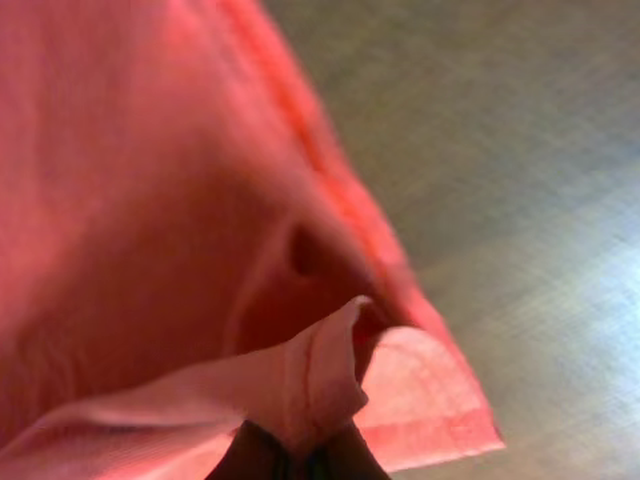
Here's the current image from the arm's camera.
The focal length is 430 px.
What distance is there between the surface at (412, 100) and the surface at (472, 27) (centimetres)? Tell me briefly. 3.0 centimeters or so.
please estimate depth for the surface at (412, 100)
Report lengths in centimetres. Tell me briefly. 15.9 centimeters, roughly.
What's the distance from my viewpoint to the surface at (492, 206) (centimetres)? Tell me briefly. 16.1 centimeters or so.
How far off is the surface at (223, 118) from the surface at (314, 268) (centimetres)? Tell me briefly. Best guess: 6.9 centimeters.
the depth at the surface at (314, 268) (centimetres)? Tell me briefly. Around 17.5 centimeters.
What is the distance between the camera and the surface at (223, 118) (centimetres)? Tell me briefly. Somewhere near 16.6 centimeters.
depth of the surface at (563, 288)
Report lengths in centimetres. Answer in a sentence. It's about 16.3 centimeters away.
